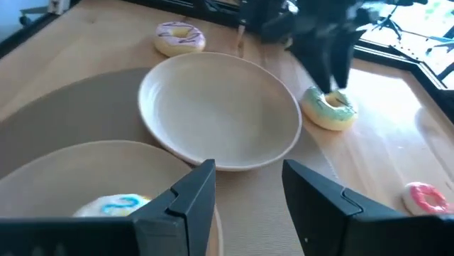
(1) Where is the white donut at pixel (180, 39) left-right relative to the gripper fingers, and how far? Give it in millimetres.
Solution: left 89 millimeters
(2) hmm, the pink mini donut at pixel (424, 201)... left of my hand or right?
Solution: right
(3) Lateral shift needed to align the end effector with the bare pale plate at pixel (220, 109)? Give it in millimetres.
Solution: left 25 millimeters
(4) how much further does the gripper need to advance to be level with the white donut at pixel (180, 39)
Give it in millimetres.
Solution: 287 millimeters
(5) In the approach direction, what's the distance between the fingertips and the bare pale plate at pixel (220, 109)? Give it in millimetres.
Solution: 197 millimeters
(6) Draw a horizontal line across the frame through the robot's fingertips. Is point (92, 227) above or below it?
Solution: below
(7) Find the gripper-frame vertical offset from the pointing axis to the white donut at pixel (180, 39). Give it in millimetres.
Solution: up 61 millimeters
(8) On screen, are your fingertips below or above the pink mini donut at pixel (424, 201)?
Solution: above
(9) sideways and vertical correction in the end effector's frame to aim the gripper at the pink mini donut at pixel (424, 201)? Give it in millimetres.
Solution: right 211 millimeters, down 113 millimeters
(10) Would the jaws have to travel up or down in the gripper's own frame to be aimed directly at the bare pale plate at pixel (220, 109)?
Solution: down
